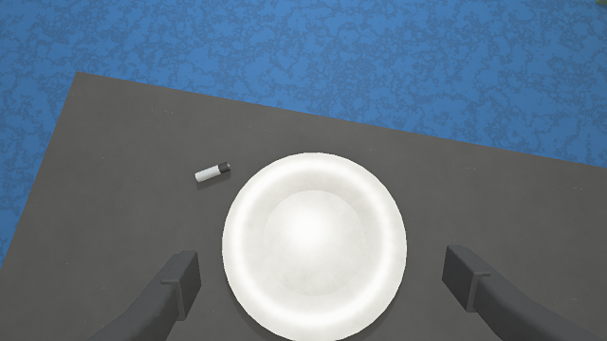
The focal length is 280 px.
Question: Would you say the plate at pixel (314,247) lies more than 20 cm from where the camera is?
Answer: Yes.

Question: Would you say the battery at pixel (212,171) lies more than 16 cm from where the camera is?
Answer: Yes.

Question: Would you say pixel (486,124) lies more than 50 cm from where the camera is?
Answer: Yes.

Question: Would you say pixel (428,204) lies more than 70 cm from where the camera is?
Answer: No.

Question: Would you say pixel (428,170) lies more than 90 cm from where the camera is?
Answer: No.

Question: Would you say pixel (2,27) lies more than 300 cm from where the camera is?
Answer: No.

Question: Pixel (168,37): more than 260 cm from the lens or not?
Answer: No.

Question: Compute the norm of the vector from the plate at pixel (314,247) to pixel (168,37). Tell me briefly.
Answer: ~120.9 cm

